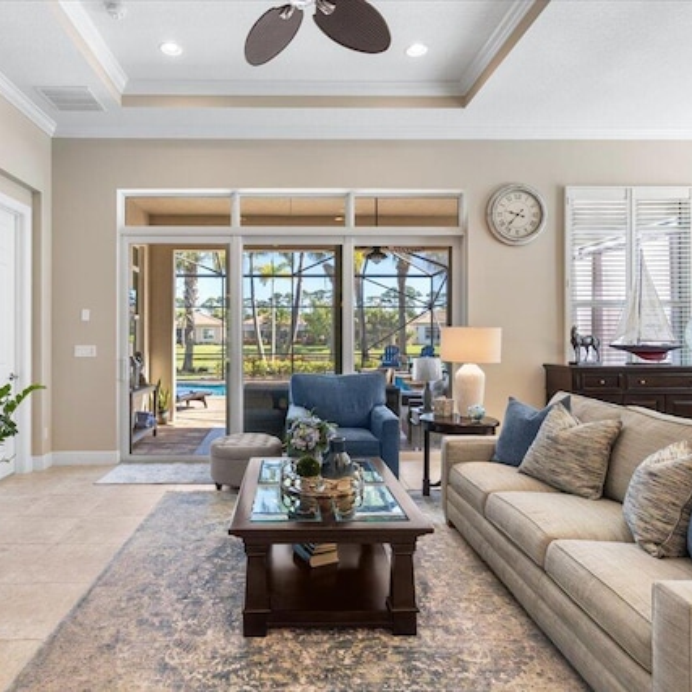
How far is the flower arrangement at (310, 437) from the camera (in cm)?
271.3
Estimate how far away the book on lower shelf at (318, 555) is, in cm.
266.4
